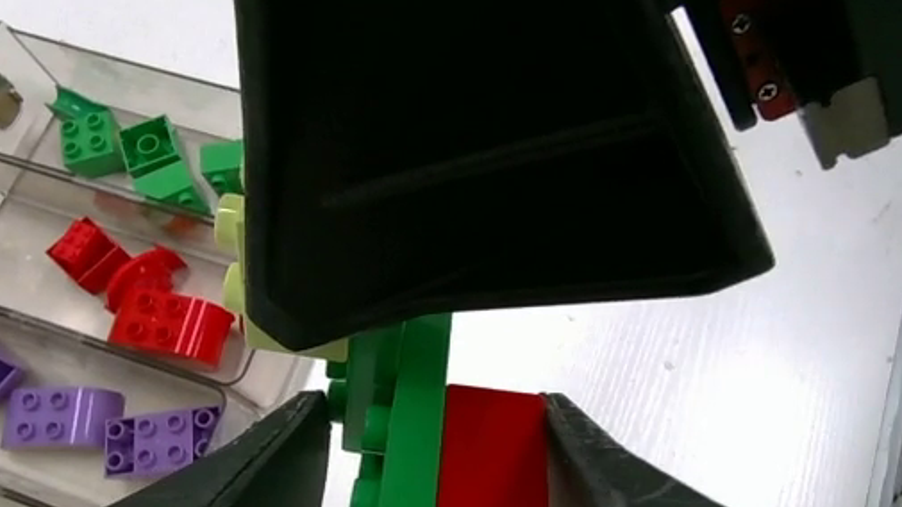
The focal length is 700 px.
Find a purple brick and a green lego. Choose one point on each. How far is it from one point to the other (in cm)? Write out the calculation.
Purple brick: at (47, 418), depth ≈ 37.2 cm
Green lego: at (90, 150), depth ≈ 42.8 cm
Difference across the image ≈ 15.8 cm
Depth difference = 42.8 − 37.2 = 5.6 cm
Total distance = √(difference across the image² + depth difference²) = √(15.8² + 5.6²) = 16.8 cm
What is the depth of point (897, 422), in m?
0.374
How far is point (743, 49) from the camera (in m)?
0.077
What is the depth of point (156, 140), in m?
0.425
